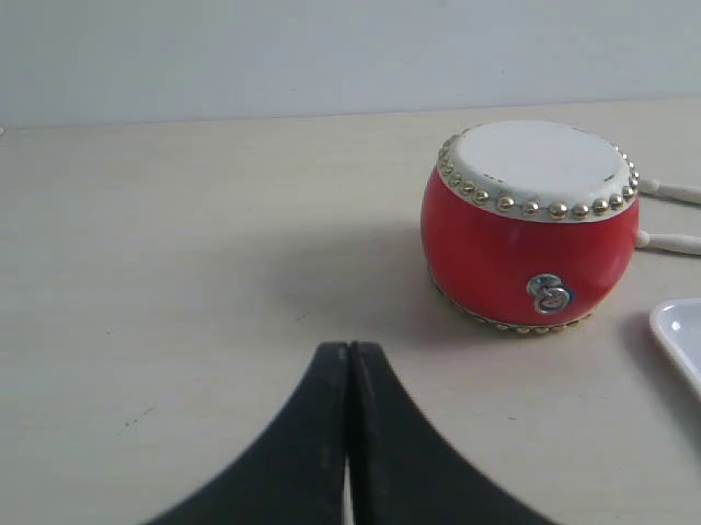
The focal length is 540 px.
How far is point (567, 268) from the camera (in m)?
0.305
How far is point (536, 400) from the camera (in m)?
0.311
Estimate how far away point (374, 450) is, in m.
0.076
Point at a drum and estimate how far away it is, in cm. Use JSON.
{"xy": [528, 223], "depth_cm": 29.8}
